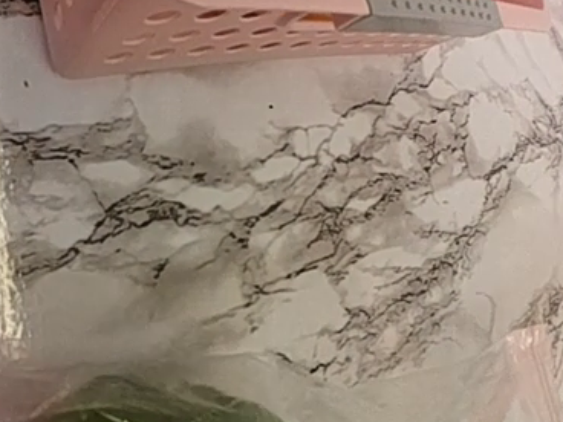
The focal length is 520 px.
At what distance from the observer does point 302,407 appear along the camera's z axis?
199 mm

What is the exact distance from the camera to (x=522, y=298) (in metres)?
0.317

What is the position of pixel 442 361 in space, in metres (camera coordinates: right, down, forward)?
(0.087, 0.078, 0.258)

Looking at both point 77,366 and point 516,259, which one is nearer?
point 77,366

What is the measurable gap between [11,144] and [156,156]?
5.0 centimetres

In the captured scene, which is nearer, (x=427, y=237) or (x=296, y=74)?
(x=296, y=74)

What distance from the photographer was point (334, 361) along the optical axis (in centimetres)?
21.2

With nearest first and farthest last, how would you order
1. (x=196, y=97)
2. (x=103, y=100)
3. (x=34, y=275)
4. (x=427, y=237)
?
(x=34, y=275) → (x=103, y=100) → (x=196, y=97) → (x=427, y=237)

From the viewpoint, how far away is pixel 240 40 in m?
0.164

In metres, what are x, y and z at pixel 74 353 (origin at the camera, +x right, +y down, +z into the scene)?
(-0.064, 0.045, 0.149)

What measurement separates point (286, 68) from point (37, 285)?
13.4 cm

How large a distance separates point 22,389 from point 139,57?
110mm

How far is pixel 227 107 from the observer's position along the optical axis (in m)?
0.195

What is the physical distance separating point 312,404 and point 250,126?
4.53 inches

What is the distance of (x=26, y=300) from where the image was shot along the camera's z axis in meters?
0.142

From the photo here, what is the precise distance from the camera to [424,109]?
27.0 centimetres

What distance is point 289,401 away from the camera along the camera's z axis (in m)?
0.196

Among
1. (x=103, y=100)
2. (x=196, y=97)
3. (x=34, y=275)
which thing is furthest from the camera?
(x=196, y=97)

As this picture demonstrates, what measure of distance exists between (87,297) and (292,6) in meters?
0.107

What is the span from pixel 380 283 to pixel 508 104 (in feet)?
0.615

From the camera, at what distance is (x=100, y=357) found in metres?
0.154

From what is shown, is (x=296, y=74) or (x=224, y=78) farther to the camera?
(x=296, y=74)

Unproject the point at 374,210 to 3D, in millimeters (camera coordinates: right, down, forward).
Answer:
(43, 0, 236)
